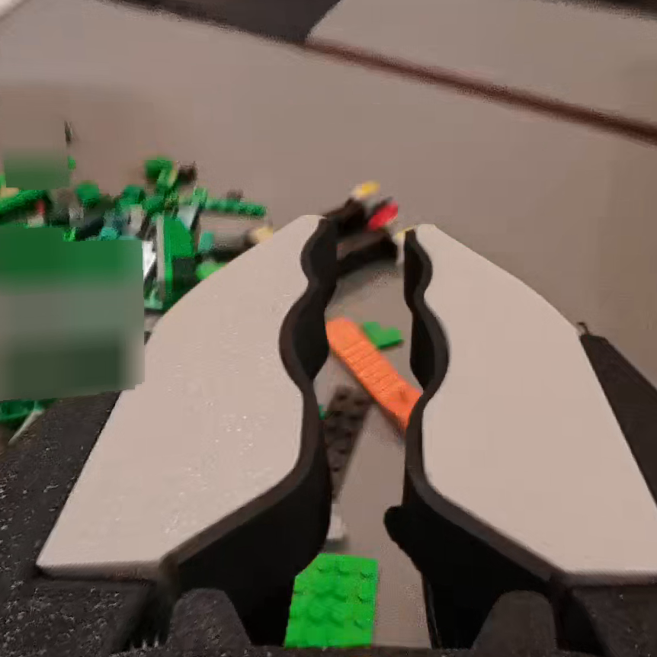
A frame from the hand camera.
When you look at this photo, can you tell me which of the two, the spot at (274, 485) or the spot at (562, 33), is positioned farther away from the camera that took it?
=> The spot at (562, 33) is deeper.
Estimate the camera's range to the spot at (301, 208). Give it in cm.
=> I'd say 35.1 centimeters.
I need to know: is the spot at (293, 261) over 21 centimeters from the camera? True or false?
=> false
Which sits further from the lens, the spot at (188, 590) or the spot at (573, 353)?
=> The spot at (573, 353) is farther.
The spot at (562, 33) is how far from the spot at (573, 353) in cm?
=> ~47.1 centimeters
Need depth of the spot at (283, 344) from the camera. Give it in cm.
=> The depth is 9.3 centimeters.
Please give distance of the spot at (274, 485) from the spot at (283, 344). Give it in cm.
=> 2.5 centimeters or so.
